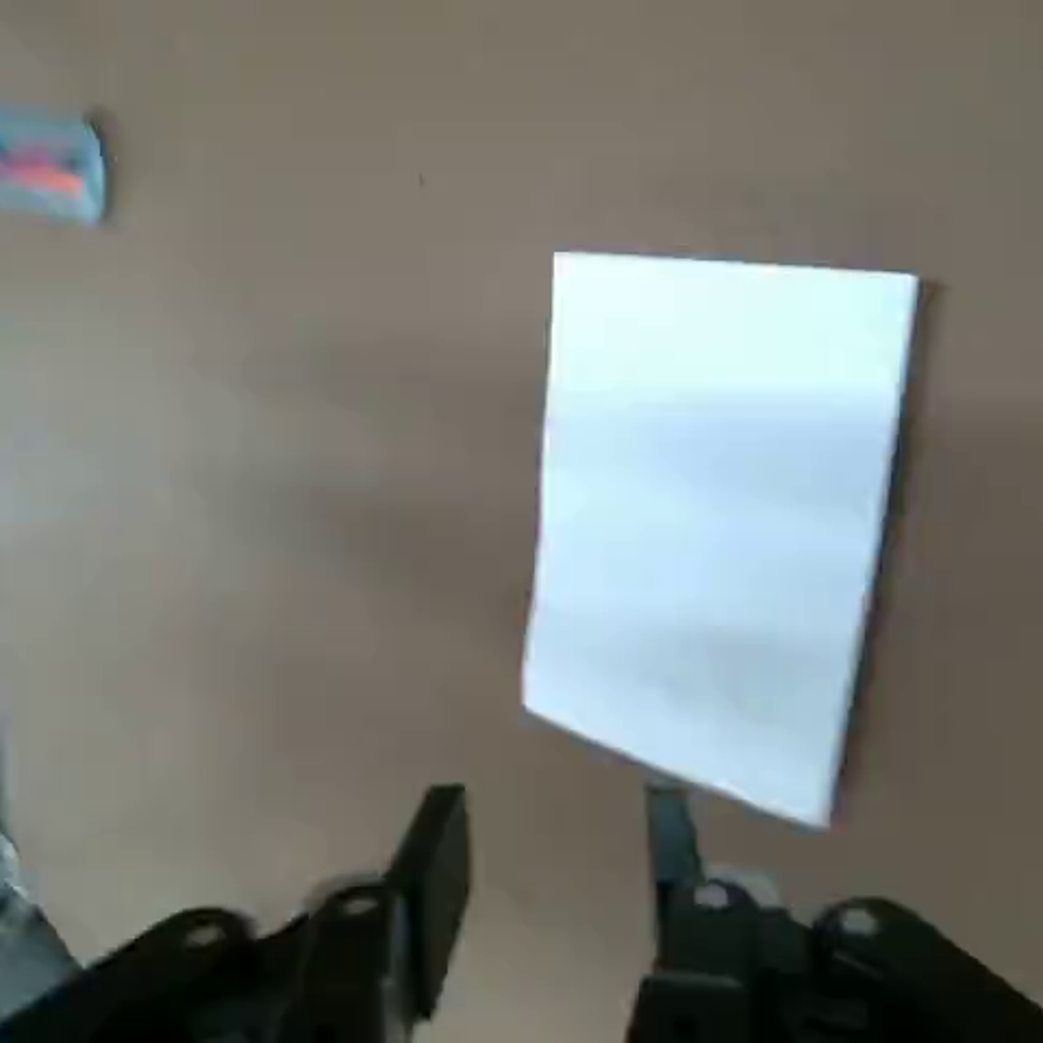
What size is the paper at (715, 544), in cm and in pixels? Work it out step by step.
True size ≈ 22.0 cm
Edges: (697, 783), (737, 263)
Apparent size = √((737 − 697)² + (783 − 263)²) = 522 px
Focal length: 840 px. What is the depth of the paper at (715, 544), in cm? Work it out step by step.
Depth = focal length × true size / apparent size = 840 × 22.0 / 522 = 35.4 cm
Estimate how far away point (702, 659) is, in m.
0.361
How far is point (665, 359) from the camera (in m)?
0.357
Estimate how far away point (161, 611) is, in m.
0.719
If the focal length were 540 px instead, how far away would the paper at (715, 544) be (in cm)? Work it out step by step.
Depth = focal length × true size / apparent size = 540 × 22.0 / 522 = 22.8 cm
